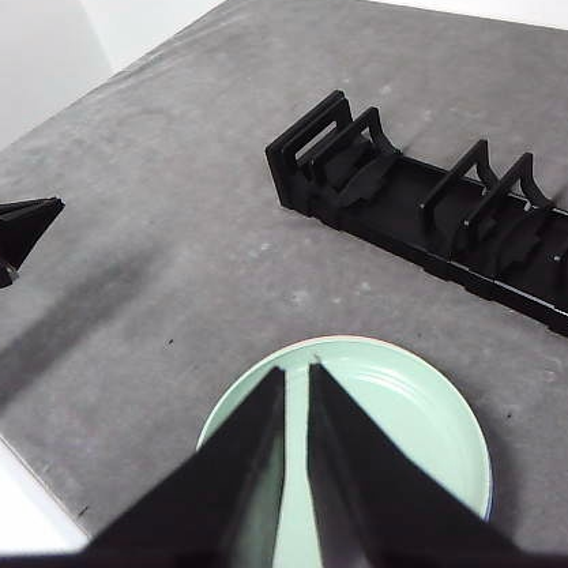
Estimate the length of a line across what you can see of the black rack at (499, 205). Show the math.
True size ≈ 12.6 cm
Endpoints: (463, 285), (524, 154)
Apparent size = √((524 - 463)² + (285 - 154)²) = 145 px
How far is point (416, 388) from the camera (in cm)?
47.3
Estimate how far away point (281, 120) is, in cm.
79.4
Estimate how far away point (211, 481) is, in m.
0.080
